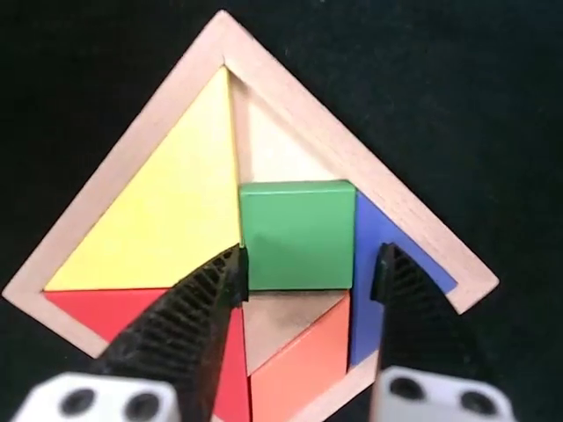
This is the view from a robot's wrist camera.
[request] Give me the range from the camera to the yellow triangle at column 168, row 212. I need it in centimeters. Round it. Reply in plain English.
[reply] From the viewpoint of this photo, the yellow triangle at column 168, row 212 is 13 centimeters away.
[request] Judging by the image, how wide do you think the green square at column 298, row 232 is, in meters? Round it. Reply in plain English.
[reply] The physical width of the green square at column 298, row 232 comes out to 0.04 meters.
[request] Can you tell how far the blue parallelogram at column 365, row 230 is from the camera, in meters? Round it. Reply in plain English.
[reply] From the lens, the blue parallelogram at column 365, row 230 is about 0.13 meters away.
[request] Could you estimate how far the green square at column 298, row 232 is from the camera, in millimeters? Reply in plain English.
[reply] The z-distance from the camera to the green square at column 298, row 232 is 130 millimeters.
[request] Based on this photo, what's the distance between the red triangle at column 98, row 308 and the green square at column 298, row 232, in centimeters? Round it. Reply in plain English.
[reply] Between the red triangle at column 98, row 308 and the green square at column 298, row 232, the distance is 8 centimeters.
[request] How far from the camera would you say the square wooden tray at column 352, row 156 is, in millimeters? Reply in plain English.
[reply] The camera is separated from the square wooden tray at column 352, row 156 by 124 millimeters.
